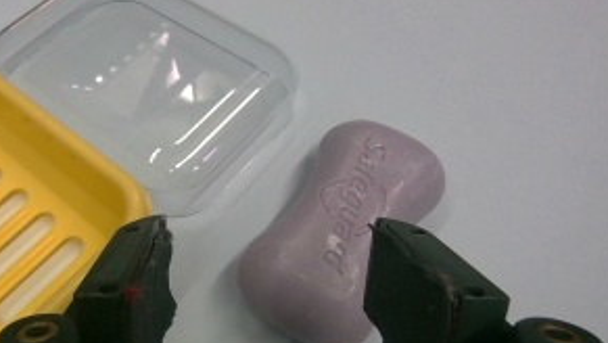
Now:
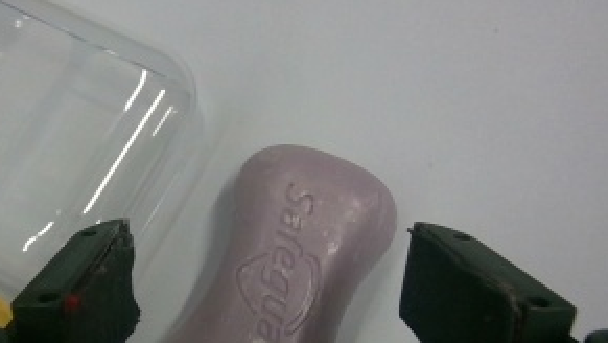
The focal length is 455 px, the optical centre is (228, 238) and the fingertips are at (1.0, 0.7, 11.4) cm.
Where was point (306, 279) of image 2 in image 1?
[374, 201]
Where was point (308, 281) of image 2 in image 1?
[376, 203]
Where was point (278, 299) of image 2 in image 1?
[352, 211]
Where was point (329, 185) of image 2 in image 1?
[397, 143]
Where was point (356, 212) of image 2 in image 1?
[416, 164]
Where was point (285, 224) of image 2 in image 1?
[361, 163]
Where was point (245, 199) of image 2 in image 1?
[331, 147]
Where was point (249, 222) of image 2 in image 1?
[333, 160]
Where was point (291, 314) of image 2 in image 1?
[361, 222]
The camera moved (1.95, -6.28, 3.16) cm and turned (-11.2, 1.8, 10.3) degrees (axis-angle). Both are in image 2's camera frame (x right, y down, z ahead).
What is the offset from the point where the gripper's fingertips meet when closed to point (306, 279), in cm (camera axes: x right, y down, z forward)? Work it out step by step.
In image 1: (374, 201)
Lens distortion: small
With the camera's turn undone = (374, 201) rotated by (11.2, -1.8, -10.3) degrees = (347, 85)
Shift in y = 85 − 279 = -194 px
Pixels from centre = 85 − 238 = -153 px
Depth = (focal length × move down − pixels from centre × move ahead) / shift = (455 × (-6.28) − (-153) × 3.16) / (-194) = (-2857.4 − (-483.48)) / (-194) = -2373.92 / (-194) = 12.2 cm
Right of the camera = (x − centre x) × depth / focal length = (306 − 228) × 12.2 / 455 = 2.1 cm
Down from the camera = (y − centre y) × depth / focal length = (279 − 238) × 12.2 / 455 = 1.1 cm
Offset = (right, down, depth) − fingertips = (2.1, 1.1, 12.2) − (1.0, 0.7, 11.4) = (1.1, 0.4, 0.8) cm
Between the fingers? maybe
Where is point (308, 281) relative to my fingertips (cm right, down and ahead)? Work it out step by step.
In image 1: (376, 203)
Lens distortion: small
With the camera's turn undone = (376, 203) rotated by (11.2, -1.8, -10.3) degrees = (349, 86)
Shift in y = 86 − 281 = -195 px
Pixels from centre = 86 − 238 = -152 px
Depth = (focal length × move down − pixels from centre × move ahead) / shift = (455 × (-6.28) − (-152) × 3.16) / (-195) = (-2857.4 − (-480.32)) / (-195) = -2377.08 / (-195) = 12.2 cm
Right of the camera = (x − centre x) × depth / focal length = (308 − 228) × 12.2 / 455 = 2.1 cm
Down from the camera = (y − centre y) × depth / focal length = (281 − 238) × 12.2 / 455 = 1.2 cm
Offset = (right, down, depth) − fingertips = (2.1, 1.2, 12.2) − (1.0, 0.7, 11.4) = (1.1, 0.5, 0.8) cm
Between the fingers? maybe
